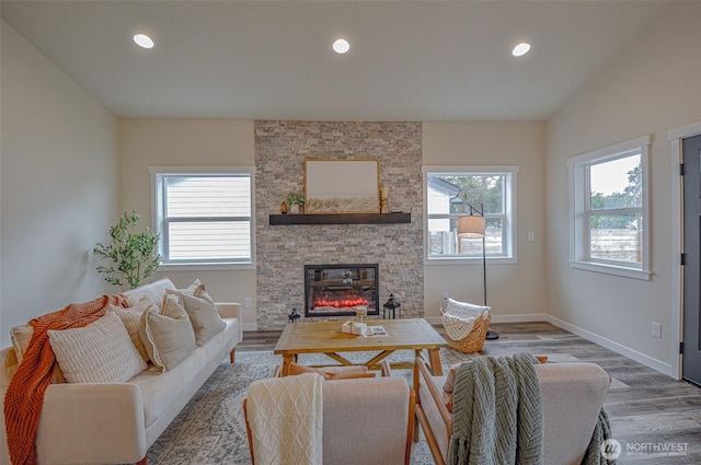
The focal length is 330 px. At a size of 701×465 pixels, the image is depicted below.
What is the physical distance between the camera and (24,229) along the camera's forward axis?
9.21 ft

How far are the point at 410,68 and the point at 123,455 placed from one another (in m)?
3.78

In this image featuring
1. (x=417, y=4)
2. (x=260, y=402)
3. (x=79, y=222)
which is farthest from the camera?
(x=79, y=222)

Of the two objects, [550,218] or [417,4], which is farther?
[550,218]

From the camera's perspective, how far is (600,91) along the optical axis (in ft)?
11.7

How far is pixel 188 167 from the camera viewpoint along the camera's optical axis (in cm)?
422

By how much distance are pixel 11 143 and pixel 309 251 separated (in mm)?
2919

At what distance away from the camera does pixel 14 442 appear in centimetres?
157

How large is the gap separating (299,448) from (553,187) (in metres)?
4.44

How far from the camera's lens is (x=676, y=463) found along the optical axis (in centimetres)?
183

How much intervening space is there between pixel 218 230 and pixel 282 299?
125cm

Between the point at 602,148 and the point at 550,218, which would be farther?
the point at 550,218

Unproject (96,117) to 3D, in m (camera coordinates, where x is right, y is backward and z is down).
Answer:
(-2.87, -3.76, -1.30)

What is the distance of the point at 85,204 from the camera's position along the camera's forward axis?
11.8ft

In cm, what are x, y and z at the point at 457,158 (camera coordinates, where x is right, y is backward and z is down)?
(143, -445, -100)

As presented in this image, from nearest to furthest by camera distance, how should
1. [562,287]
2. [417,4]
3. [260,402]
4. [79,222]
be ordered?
[260,402]
[417,4]
[79,222]
[562,287]

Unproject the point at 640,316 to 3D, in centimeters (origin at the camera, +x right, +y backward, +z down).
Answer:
(277, -317, 81)

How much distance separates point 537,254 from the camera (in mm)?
4535

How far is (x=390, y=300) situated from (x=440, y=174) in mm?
1831

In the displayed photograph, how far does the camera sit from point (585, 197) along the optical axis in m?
3.98

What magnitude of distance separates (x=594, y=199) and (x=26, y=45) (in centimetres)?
586

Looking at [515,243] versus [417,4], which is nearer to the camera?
[417,4]

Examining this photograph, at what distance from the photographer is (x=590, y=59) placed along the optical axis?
11.2ft
